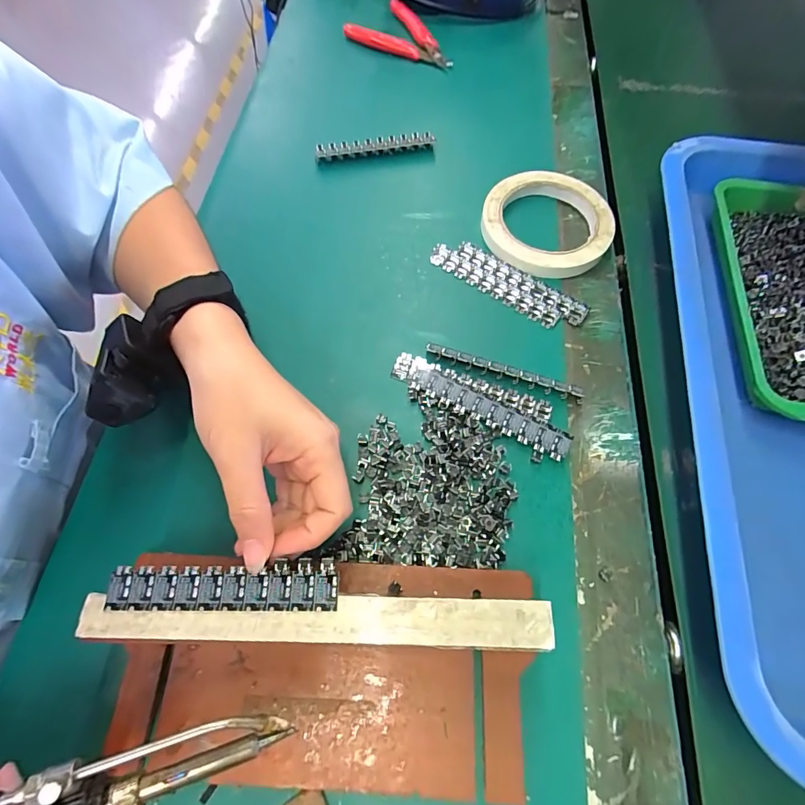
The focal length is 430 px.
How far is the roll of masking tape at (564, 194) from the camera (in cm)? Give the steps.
Edges: (480, 224), (615, 224)
True span ≈ 10.9 cm
Span in the image = 615 - 480 = 135 px
Depth = focal length × true span / span in the image = 430 × 10.9 / 135 = 34.7 cm
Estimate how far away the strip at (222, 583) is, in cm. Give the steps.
Edges: (108, 584), (338, 584)
True span ≈ 10.9 cm
Span in the image = 338 - 108 = 230 px
Depth = focal length × true span / span in the image = 430 × 10.9 / 230 = 20.4 cm
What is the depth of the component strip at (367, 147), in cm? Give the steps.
Edges: (315, 154), (435, 139)
True span ≈ 11.1 cm
Span in the image = √((435 - 315)² + (154 - 139)²) = 121 px
Depth = focal length × true span / span in the image = 430 × 11.1 / 121 = 39.4 cm
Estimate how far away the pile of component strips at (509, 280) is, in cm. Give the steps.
Edges: (435, 245), (582, 324)
True span ≈ 12.8 cm
Span in the image = √((582 - 435)² + (324 - 245)²) = 167 px
Depth = focal length × true span / span in the image = 430 × 12.8 / 167 = 33.0 cm
